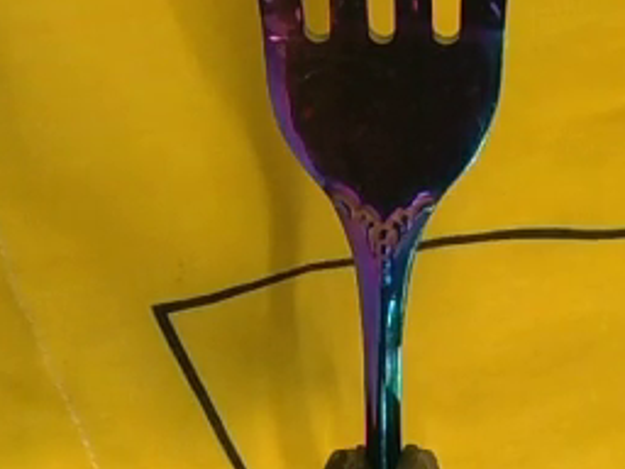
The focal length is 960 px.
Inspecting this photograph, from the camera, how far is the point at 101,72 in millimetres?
130

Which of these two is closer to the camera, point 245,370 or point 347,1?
point 347,1

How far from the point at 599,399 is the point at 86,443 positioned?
0.093m

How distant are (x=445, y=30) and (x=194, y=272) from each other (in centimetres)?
5.1

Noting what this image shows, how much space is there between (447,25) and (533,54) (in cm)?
2.2

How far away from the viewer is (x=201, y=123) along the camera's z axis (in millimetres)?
135

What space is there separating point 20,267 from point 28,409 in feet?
0.081

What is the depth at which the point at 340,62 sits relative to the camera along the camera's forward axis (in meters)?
0.113

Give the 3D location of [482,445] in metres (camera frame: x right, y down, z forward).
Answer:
(0.032, 0.039, 0.173)

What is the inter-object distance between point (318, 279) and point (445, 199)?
0.023m

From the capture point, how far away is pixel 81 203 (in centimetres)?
13.7

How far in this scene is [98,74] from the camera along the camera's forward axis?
0.426 feet

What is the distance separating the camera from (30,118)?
0.130 meters

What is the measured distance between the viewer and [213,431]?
0.158 meters

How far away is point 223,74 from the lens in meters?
0.133

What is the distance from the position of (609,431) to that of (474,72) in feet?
0.310

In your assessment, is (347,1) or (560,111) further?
(560,111)

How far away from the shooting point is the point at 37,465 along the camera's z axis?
154mm

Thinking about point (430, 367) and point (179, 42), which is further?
point (430, 367)

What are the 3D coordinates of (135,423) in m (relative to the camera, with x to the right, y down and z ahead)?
(-0.029, 0.031, 0.154)

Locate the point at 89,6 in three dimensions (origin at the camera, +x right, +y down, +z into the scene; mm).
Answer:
(-28, -28, 126)
